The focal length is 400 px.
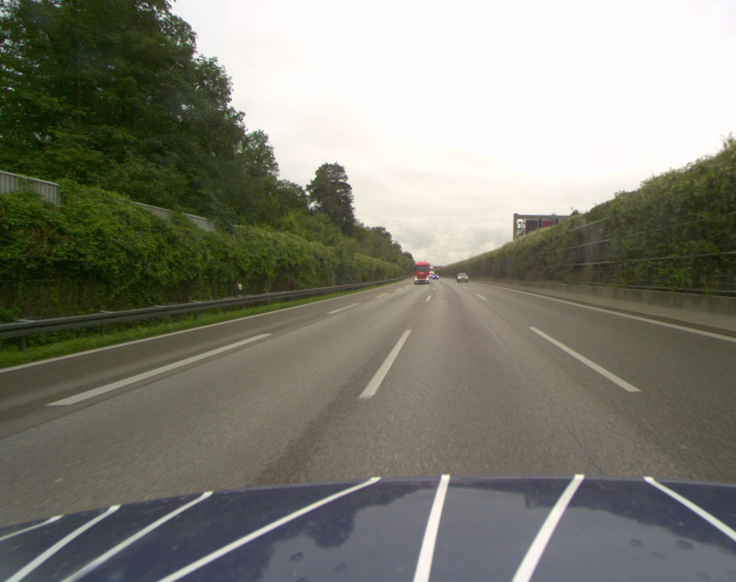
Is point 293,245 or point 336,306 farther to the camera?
point 293,245

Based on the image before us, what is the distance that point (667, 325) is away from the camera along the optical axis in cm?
992

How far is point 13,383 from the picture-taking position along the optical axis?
8.24 meters

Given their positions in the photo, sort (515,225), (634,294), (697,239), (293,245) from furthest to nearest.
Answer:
(515,225) → (293,245) → (634,294) → (697,239)

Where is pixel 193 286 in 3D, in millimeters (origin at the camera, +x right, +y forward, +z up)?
(-7284, 19272, 219)

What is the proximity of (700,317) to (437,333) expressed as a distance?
22.8 ft

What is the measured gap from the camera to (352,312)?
18.1 metres

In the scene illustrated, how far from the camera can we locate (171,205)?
58.6 ft

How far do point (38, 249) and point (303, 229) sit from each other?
88.9 ft

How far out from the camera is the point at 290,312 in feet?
65.0

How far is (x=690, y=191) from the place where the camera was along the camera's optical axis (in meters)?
9.64

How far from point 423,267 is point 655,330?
56.8 meters

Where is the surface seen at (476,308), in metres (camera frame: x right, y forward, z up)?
(5.28, 18.10, -0.82)

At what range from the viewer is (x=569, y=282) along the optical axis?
20.8m

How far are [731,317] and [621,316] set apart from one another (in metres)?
4.84

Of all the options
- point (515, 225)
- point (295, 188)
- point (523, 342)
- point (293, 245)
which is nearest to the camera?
point (523, 342)

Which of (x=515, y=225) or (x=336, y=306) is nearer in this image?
(x=336, y=306)

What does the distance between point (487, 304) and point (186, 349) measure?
44.7 feet

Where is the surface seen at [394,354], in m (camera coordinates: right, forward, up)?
(0.67, 8.47, -1.34)

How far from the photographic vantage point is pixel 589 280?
57.7 feet

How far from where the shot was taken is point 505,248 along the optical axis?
1731 inches

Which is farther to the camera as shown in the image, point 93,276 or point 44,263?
point 93,276

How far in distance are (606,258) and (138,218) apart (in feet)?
61.7
